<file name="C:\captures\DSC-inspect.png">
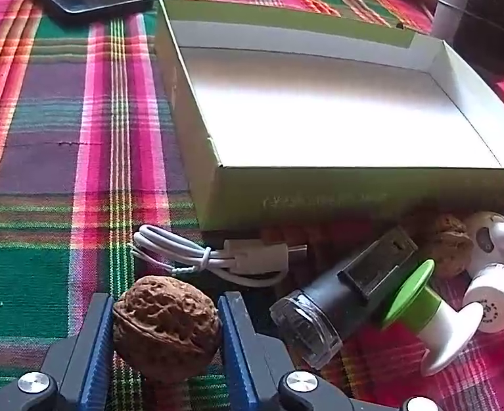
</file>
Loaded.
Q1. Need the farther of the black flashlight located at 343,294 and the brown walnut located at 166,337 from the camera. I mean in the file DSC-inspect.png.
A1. The black flashlight.

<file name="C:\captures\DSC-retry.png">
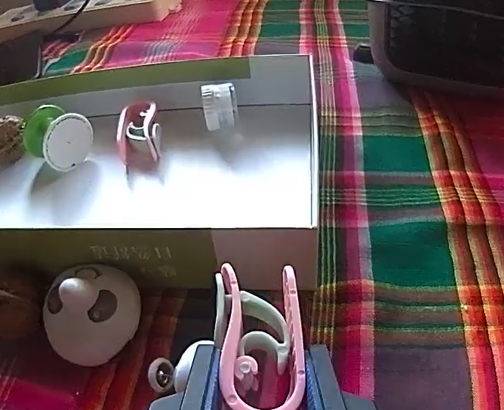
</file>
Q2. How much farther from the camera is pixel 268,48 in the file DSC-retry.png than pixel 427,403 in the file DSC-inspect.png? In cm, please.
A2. 28.8cm.

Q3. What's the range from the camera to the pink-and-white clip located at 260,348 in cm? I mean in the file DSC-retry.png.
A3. 11.2cm.

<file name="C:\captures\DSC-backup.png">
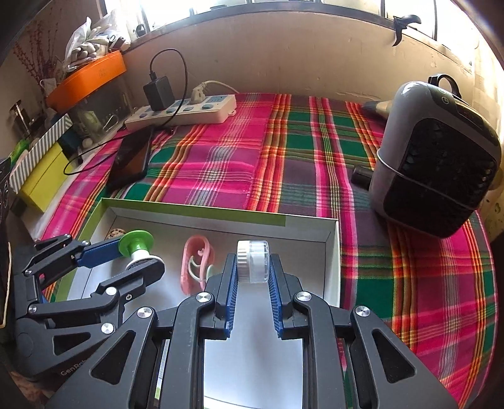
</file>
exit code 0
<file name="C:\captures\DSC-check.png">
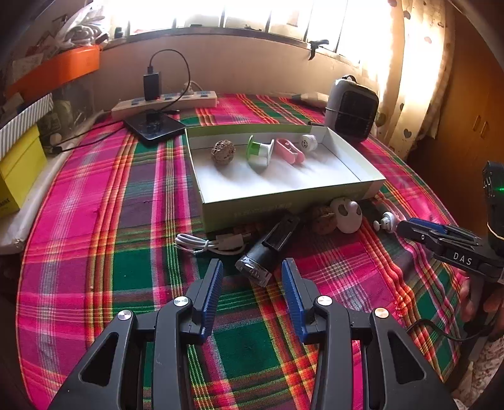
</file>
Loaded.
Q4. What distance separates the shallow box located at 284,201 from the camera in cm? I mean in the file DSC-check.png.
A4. 17.1cm.

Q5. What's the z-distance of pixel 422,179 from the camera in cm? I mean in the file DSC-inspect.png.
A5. 17.3cm.

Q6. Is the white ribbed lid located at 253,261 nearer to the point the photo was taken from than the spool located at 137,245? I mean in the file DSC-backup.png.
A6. Yes.

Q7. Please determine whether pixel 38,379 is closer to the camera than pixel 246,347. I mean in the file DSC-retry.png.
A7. No.

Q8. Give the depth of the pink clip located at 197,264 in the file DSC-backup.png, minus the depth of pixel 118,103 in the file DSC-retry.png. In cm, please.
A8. -15.3cm.

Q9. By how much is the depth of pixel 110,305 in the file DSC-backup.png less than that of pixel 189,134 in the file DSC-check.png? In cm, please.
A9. 15.3cm.

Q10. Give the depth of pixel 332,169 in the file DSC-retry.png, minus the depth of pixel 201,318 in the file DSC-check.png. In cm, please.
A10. 16.8cm.

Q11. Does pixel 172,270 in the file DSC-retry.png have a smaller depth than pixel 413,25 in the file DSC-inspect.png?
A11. Yes.

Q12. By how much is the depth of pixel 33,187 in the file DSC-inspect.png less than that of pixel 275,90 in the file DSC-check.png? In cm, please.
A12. 40.5cm.

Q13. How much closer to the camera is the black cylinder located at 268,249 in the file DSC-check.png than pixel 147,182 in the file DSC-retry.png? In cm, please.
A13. 10.4cm.

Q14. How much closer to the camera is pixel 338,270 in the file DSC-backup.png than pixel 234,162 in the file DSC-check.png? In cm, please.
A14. 13.6cm.

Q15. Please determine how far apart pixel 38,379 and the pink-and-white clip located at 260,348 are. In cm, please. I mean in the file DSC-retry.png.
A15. 10.6cm.

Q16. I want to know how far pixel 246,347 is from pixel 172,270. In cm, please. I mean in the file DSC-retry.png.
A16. 7.4cm.

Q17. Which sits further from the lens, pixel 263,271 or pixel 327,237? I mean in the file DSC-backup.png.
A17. Pixel 327,237.

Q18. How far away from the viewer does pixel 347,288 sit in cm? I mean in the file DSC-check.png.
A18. 14.7cm.

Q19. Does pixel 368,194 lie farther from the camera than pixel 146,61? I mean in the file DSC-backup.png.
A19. No.

